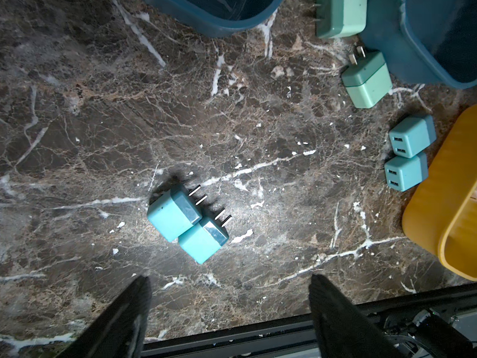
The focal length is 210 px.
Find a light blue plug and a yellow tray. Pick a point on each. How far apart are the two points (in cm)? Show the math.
Light blue plug: pixel (405, 170), depth ≈ 28.7 cm
Yellow tray: pixel (469, 232), depth ≈ 36.5 cm
Gap in the image plane ≈ 20.7 cm
Depth gap = 36.5 − 28.7 = 7.8 cm
Distance = √(gap in the image plane² + depth gap²) = √(20.7² + 7.8²) = 22.1 cm
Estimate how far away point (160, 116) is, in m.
0.216
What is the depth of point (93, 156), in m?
0.208
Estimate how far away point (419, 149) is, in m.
0.286
